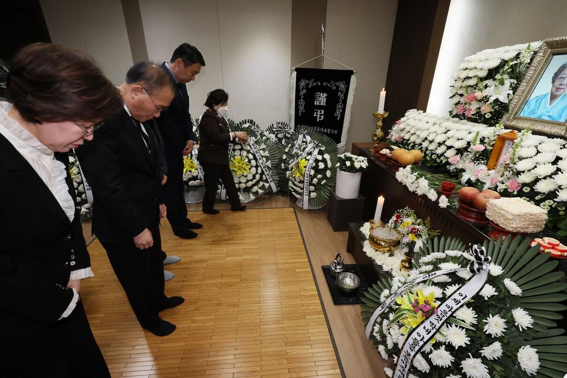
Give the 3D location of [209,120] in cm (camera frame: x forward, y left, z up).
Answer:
(292, 84, 77)

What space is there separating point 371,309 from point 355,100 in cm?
439

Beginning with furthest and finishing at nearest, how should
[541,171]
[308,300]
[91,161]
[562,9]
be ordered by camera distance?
1. [562,9]
2. [308,300]
3. [541,171]
4. [91,161]

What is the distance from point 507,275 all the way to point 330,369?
1.15 meters

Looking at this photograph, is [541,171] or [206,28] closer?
[541,171]

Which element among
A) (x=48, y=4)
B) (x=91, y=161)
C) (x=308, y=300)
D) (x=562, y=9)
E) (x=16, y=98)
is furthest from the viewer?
(x=48, y=4)

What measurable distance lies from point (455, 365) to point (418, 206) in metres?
1.30

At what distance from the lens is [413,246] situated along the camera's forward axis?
2.01 meters

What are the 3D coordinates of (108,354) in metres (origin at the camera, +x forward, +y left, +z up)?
(1.71, 1.20, -1.13)

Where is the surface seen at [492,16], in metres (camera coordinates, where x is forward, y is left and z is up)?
(3.45, -2.65, 2.19)

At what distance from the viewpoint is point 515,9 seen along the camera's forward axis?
3.16 meters

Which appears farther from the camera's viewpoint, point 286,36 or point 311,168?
point 286,36

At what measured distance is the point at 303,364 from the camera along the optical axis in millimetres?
1687

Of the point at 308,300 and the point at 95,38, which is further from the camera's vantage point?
the point at 95,38

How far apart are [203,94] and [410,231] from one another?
4.35m

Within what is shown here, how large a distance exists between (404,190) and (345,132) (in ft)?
7.95

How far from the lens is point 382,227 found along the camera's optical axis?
2321 mm

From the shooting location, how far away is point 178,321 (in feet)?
6.46

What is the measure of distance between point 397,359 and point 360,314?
706 millimetres

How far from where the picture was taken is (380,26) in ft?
15.6

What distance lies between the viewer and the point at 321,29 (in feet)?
15.2

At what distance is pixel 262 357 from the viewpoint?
1723 mm

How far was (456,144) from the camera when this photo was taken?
2152 mm
